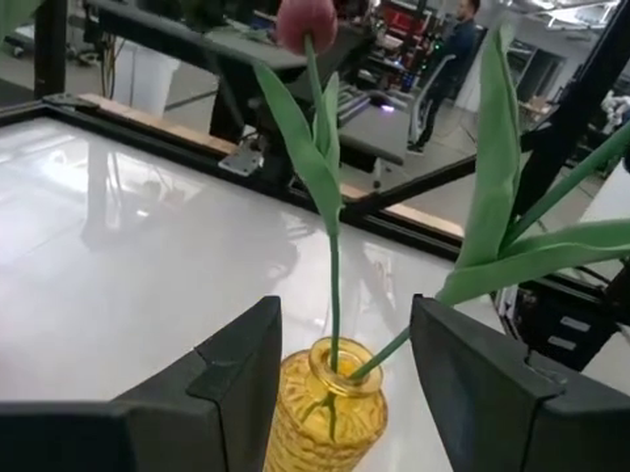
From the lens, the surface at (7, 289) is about 353mm away.
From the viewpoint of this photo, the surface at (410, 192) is 639mm away.
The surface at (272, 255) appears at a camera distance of 546mm.
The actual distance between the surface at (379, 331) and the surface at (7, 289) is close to 364mm.
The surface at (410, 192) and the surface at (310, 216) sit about 159mm from each other.
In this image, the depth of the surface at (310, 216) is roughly 681mm.
